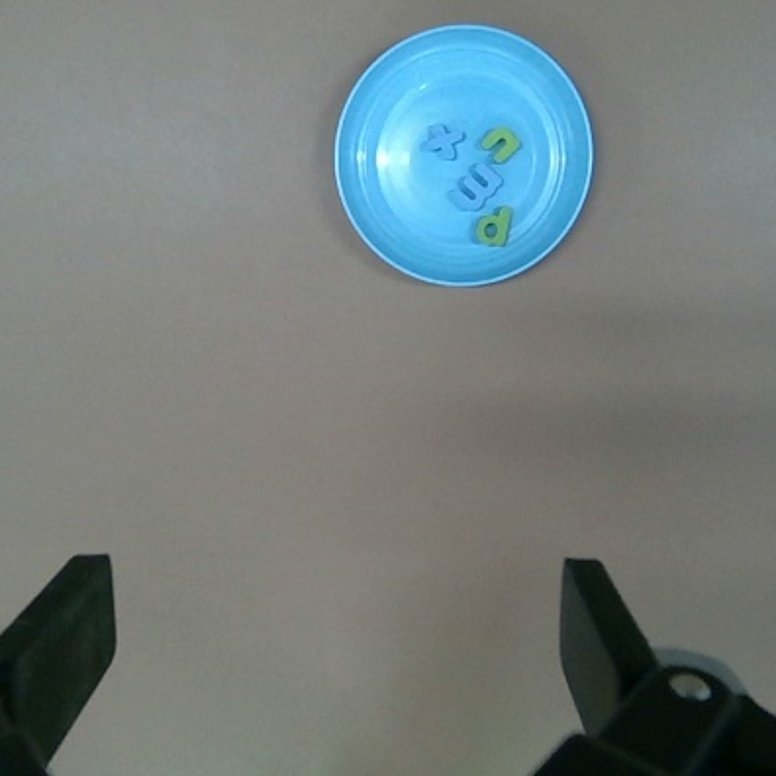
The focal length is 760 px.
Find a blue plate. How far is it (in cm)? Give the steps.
Position in the image: (463, 140)
Opposite edges: (464, 26), (464, 285)
Size in pixels = 285 - 26 = 259 px
Real size: about 19.9 cm
Distance from the camera = focal length * real size / size in pixels = 760 * 19.9 / 259 = 58.4 cm
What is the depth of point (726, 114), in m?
0.601
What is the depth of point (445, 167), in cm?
60.8
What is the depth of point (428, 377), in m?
0.636
